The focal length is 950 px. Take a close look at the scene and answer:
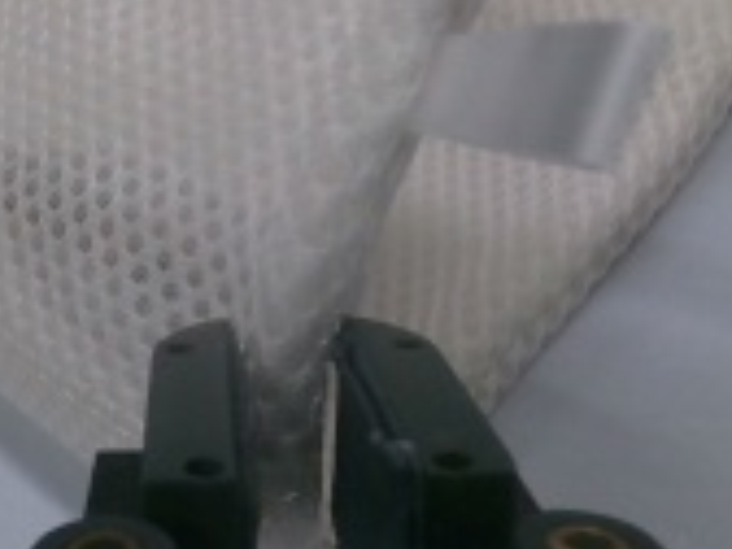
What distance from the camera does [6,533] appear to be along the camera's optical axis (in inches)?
5.95

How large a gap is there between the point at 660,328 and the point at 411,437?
0.09m

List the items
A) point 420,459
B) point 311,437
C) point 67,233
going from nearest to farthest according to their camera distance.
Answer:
point 420,459 → point 311,437 → point 67,233

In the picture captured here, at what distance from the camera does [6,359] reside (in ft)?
0.49

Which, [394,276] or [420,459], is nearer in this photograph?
[420,459]

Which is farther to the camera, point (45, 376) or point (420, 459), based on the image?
point (45, 376)

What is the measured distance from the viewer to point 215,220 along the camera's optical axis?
0.13 metres

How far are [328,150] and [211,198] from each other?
0.057ft

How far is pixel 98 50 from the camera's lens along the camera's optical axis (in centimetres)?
16.0

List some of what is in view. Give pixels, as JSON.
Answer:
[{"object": "small tag", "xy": [546, 89]}]

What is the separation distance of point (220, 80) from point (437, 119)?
3.4 centimetres

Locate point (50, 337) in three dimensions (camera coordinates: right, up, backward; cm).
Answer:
(-4.8, -0.9, -13.9)

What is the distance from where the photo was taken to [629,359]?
15.7 cm

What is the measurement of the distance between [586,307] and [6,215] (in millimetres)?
96

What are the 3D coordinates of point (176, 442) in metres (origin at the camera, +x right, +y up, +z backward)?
(-0.016, -0.014, -0.077)

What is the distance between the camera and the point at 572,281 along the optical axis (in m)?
0.16

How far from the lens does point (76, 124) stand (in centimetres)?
15.2

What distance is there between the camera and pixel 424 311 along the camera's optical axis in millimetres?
150
